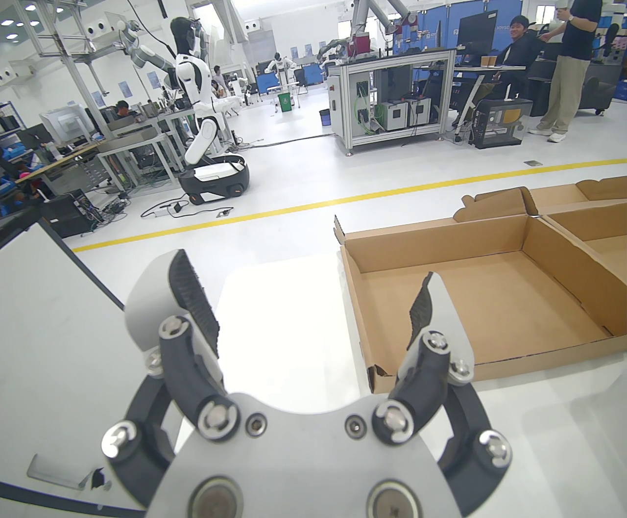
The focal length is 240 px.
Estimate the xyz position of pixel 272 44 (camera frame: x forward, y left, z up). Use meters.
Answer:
(5.746, 0.874, 5.592)

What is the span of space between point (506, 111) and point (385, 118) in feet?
4.086

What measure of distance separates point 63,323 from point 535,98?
14.397 ft

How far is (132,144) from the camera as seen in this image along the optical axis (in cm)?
282.4

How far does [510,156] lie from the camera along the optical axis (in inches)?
87.70

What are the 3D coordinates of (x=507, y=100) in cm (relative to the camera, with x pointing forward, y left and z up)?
(224.6, -209.8, 168.5)

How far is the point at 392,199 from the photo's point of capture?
6.530 ft

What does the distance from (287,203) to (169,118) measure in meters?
2.182

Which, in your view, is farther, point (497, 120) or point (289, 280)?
point (497, 120)

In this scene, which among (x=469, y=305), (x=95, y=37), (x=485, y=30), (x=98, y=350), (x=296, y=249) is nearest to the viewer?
(x=469, y=305)

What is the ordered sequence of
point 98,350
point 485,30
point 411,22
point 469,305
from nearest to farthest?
point 469,305, point 98,350, point 485,30, point 411,22

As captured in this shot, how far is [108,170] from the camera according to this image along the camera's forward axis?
2.981 m

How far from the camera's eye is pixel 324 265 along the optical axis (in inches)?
18.29

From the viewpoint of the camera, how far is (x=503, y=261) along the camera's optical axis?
383 millimetres

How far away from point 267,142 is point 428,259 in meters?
4.321

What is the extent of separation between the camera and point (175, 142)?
10.818ft

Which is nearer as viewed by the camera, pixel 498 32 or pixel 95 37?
pixel 498 32

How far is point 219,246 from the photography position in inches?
75.73

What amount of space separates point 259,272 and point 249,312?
4.05 inches

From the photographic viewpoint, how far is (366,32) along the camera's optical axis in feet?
7.837

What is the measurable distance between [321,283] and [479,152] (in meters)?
2.933

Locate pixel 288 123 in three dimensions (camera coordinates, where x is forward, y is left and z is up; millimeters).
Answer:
(5021, 384, 3017)

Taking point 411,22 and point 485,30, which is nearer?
point 485,30
